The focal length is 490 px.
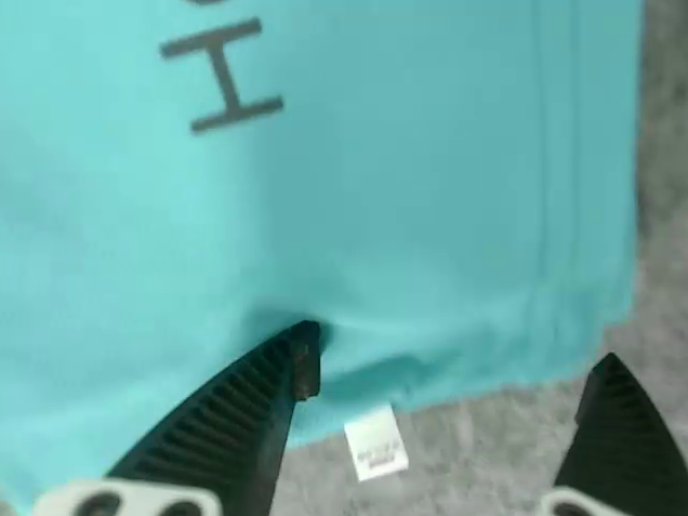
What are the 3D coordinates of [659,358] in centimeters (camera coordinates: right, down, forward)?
(9.5, 3.0, 14.5)

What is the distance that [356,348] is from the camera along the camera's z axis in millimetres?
133

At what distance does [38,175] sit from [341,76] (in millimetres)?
71

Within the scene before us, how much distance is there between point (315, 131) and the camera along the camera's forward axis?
0.109m

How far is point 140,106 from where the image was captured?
0.106m

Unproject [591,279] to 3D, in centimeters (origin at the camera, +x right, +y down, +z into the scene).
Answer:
(6.3, 0.6, 12.4)

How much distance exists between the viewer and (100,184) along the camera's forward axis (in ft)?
0.370

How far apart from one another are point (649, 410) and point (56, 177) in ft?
0.435

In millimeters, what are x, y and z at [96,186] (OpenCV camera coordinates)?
(-56, -16, 113)

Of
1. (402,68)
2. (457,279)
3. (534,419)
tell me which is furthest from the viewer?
(534,419)

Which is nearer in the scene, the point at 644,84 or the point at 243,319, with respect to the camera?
the point at 644,84

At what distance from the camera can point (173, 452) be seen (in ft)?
0.278

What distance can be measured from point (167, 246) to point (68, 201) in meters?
0.023

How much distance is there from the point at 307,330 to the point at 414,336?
0.097 feet

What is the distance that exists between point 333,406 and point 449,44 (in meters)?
0.098

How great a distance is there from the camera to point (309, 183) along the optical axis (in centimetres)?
11.4

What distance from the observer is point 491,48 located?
0.100m

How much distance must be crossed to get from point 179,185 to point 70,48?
0.034 meters

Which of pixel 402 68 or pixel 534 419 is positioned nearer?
pixel 402 68

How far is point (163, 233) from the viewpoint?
0.387 ft

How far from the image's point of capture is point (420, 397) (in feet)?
0.453

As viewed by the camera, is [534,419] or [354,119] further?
[534,419]

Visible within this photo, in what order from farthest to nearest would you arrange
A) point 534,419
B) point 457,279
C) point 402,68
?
point 534,419
point 457,279
point 402,68
